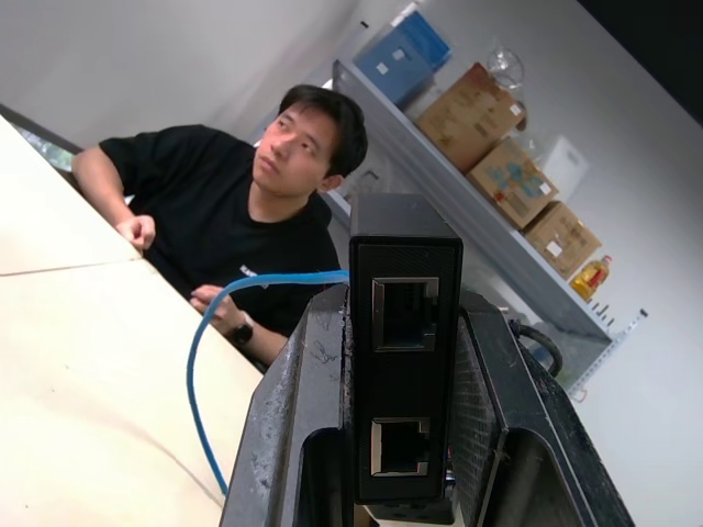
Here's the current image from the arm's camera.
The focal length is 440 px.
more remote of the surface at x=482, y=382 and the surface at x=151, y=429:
surface at x=151, y=429
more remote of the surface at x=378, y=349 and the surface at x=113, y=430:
surface at x=113, y=430
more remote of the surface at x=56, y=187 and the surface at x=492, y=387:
surface at x=56, y=187
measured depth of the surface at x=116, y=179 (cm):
86.4
